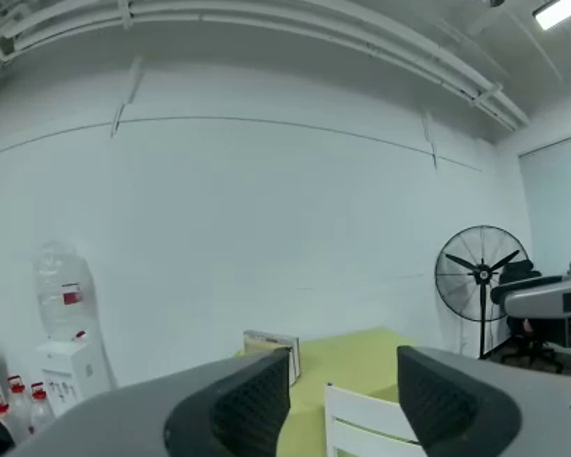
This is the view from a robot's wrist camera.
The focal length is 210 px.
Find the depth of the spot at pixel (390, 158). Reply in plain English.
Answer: The camera is 1.5 meters from the spot at pixel (390, 158).
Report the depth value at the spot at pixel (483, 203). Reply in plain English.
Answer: Somewhere near 1.7 meters.
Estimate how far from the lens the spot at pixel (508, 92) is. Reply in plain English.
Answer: 1.5 meters or so.
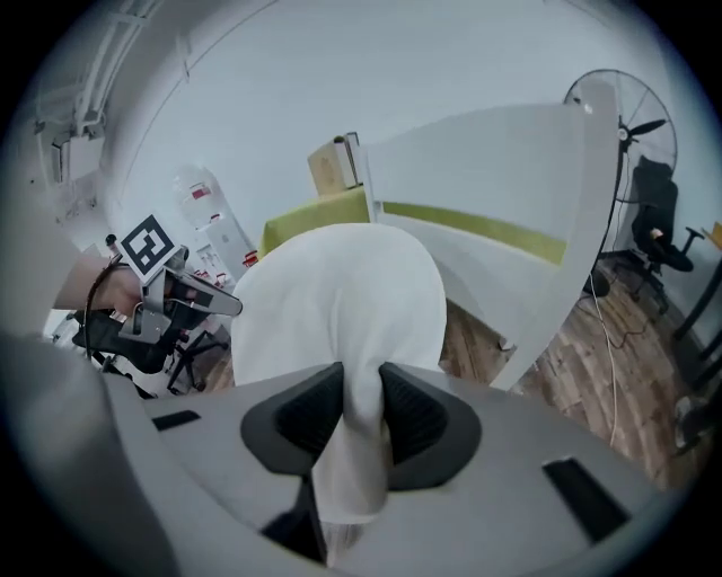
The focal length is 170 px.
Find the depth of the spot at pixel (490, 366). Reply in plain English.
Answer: The camera is 0.7 meters from the spot at pixel (490, 366).
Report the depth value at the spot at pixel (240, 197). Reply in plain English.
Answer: Somewhere near 1.1 meters.
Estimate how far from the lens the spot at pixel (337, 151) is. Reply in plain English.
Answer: 0.4 meters or so.
